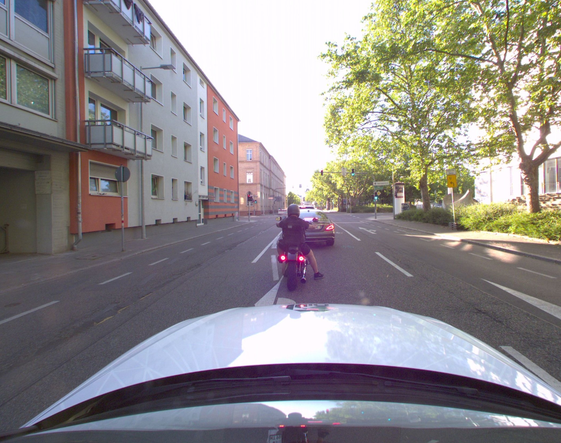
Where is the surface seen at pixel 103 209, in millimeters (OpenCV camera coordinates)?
(-7319, -514, 11591)

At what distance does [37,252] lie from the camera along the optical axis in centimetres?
982

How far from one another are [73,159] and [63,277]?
5.28 m

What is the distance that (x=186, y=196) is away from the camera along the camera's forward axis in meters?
18.7

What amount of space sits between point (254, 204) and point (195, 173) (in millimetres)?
28854

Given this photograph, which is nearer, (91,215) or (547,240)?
(547,240)

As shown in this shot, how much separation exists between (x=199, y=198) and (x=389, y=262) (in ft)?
57.0

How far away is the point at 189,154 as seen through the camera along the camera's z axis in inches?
773

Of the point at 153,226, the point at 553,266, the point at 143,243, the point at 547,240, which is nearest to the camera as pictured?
the point at 553,266

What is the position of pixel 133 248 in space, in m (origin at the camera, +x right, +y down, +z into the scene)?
(-5.73, 1.03, 10.97)

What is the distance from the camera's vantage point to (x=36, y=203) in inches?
390

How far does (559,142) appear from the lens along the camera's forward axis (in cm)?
916

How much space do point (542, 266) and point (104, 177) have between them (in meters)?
15.6

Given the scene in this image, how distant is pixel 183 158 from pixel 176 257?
37.0ft

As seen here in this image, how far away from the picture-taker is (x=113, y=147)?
1061 centimetres

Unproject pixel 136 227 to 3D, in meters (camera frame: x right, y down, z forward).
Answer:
(-7.21, 0.24, 13.97)

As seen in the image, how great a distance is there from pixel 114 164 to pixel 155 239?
3919 mm

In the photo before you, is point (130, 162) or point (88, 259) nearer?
point (88, 259)

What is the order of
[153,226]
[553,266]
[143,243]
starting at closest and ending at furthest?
[553,266] → [143,243] → [153,226]

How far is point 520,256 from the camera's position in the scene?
23.8 feet

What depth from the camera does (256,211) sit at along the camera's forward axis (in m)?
49.2

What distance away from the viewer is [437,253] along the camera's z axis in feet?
26.2
